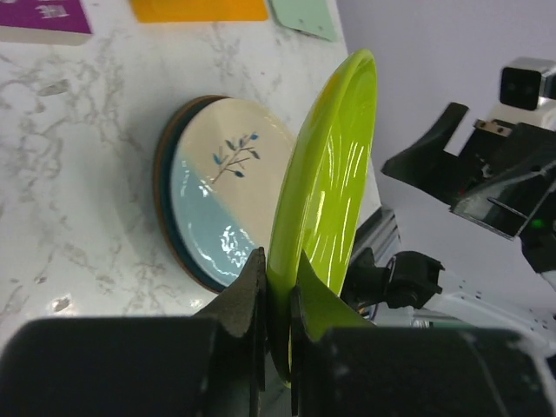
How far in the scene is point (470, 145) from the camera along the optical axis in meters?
0.361

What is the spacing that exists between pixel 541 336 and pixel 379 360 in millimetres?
631

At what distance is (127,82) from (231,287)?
0.292 m

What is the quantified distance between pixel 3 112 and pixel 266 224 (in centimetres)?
25.0

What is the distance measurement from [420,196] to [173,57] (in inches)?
26.61

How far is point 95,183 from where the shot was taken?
28.4 centimetres

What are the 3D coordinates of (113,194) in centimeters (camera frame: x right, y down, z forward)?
(-14.8, -1.4, 29.5)

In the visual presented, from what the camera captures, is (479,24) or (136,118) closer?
(136,118)

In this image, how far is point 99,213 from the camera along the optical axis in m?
0.284

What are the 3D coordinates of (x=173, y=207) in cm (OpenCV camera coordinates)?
(-9.4, -0.2, 29.2)

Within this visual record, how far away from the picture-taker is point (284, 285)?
9.6 centimetres

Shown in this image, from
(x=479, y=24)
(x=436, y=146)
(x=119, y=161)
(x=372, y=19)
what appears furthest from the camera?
(x=372, y=19)

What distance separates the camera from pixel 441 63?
0.713 metres

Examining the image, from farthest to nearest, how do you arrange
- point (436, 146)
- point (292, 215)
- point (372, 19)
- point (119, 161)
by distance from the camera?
point (372, 19), point (436, 146), point (119, 161), point (292, 215)

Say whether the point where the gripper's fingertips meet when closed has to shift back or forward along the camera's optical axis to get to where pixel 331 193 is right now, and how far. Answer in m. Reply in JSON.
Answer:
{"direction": "forward", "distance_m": 0.057}

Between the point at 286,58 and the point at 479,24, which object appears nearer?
the point at 286,58

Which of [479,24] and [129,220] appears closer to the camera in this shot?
[129,220]

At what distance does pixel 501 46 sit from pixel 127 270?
2.497ft

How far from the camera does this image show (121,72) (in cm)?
31.1

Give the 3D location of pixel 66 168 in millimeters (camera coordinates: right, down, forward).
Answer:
(-171, -32, 266)

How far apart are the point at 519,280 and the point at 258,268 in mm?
902

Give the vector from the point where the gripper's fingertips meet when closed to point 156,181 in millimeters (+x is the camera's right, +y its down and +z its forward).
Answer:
(-107, -43, 143)

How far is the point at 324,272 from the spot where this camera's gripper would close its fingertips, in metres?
0.069

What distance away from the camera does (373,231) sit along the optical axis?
76.1cm

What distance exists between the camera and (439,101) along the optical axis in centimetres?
73.9

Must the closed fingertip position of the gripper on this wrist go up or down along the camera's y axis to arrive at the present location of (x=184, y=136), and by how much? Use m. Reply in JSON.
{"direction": "up", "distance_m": 0.084}

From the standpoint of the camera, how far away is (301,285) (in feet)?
0.313
